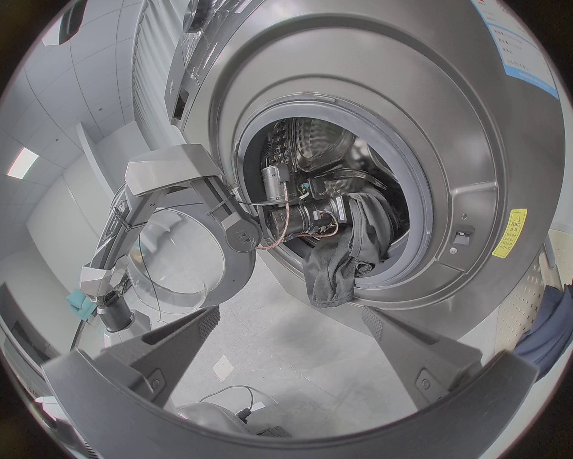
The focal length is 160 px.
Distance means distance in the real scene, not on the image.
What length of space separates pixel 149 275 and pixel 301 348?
1.851 feet

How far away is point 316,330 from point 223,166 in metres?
0.597

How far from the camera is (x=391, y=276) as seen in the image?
19.2 cm

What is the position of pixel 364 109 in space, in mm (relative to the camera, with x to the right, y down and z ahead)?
(61, -94, 94)

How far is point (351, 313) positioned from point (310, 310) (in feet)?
0.789

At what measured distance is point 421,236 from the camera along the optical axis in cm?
12.5

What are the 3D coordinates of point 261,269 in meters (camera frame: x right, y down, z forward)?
(-0.149, 0.233, 0.890)

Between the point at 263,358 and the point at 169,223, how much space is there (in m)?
0.565

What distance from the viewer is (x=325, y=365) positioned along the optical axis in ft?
1.284

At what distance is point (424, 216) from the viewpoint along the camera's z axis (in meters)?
0.113

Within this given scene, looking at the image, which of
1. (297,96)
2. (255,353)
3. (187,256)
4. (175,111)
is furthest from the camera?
(255,353)

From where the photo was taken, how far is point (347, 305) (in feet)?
1.163

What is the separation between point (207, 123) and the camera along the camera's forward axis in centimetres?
21.6

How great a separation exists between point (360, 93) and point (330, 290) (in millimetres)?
302

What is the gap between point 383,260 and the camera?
0.241 m

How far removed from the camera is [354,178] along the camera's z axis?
43.2cm

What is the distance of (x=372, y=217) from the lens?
0.228 m

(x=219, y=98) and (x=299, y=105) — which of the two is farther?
(x=219, y=98)

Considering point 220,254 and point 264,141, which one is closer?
point 264,141

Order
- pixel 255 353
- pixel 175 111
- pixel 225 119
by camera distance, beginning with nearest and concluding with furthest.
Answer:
pixel 225 119 < pixel 175 111 < pixel 255 353

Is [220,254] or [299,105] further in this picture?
[220,254]

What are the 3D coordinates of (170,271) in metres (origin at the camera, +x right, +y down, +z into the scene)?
(-0.342, 0.123, 0.382)

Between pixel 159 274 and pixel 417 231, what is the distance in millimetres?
593
